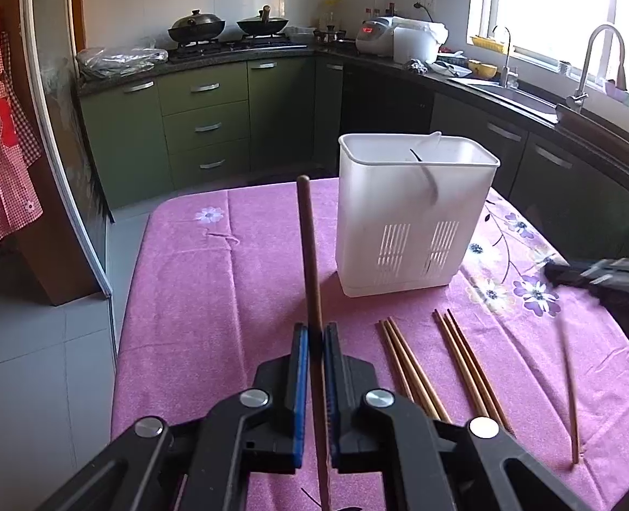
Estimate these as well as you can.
Q: Need depth of the surface at (78, 268) from the camera. Reply in plain English.
A: I'd say 1.125 meters.
Q: Depth difference? the surface at (506, 170) vs. the surface at (384, 253). Reply in plain English.
A: About 0.594 meters further away.
Q: Depth comparison between the surface at (533, 180) and the surface at (532, 63): which is farther? Reply in plain English.
A: The surface at (532, 63) lies farther out.
Q: depth of the surface at (432, 91)
Reply in plain English.
A: That's 1.064 meters.
Q: Is the surface at (62, 433) at less than 0.3 meters from the camera?
A: no
Q: What's the length of the vector from the surface at (62, 433) to the surface at (432, 91)? Reply in plain English.
A: Roughly 1.791 meters in a straight line.
Q: what's the real distance the surface at (532, 63) to the surface at (533, 180)
Reply in plain English.
A: The distance is about 0.771 meters.
